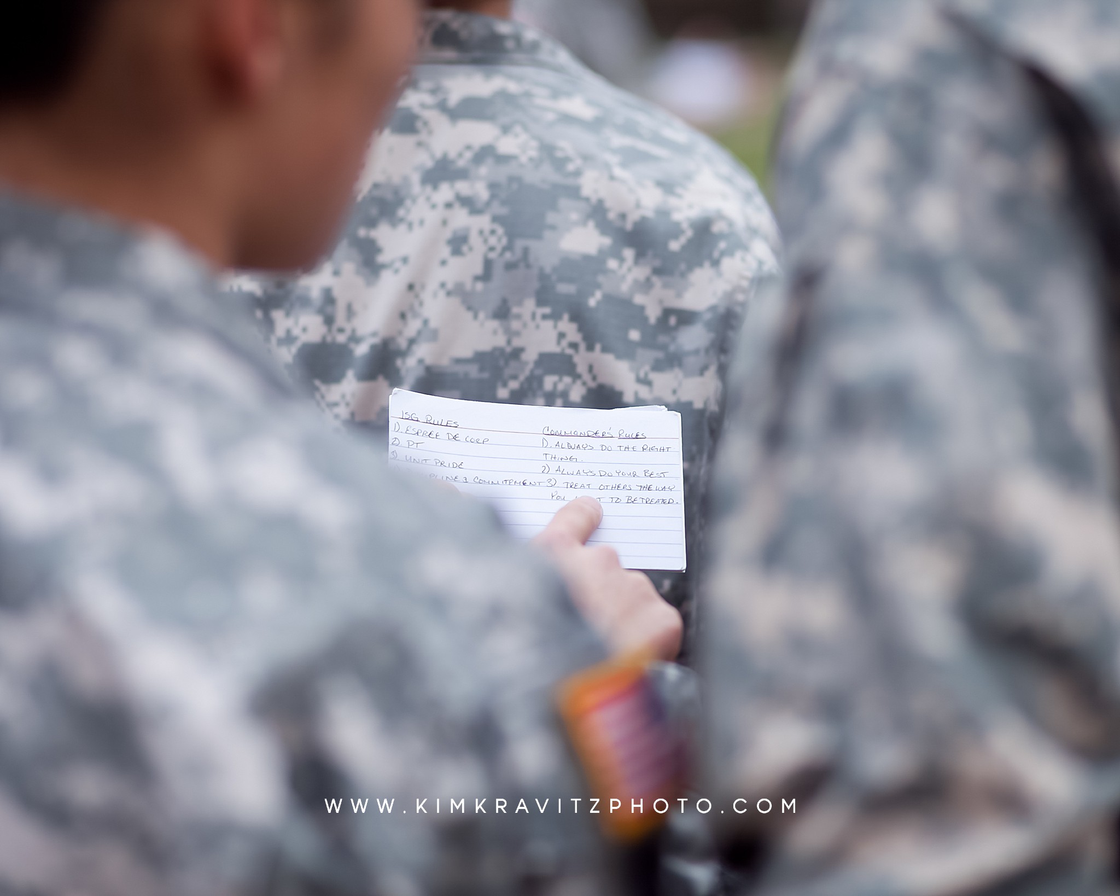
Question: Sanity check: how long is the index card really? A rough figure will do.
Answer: About 13 centimeters.

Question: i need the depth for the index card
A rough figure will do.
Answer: About 80 centimeters.

